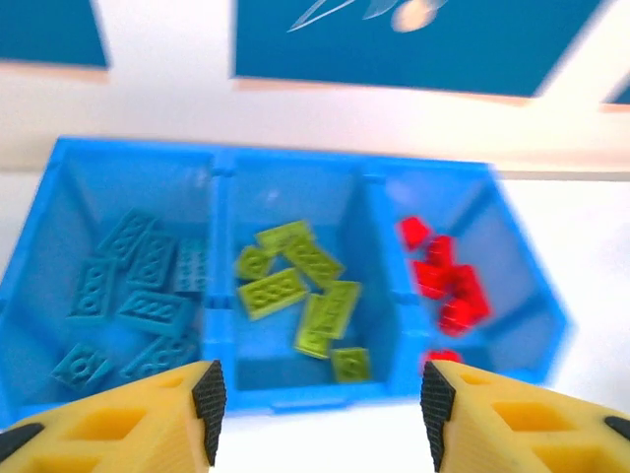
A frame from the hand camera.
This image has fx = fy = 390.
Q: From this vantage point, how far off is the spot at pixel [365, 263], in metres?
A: 0.390 metres.
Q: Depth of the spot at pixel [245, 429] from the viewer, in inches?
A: 13.5 inches.
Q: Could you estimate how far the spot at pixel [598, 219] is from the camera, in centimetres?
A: 61.2 centimetres.
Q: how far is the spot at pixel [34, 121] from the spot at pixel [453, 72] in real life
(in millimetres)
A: 508 millimetres.
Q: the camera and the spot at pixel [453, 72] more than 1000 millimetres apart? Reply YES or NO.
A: NO.
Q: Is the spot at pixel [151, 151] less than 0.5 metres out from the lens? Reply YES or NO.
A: YES.
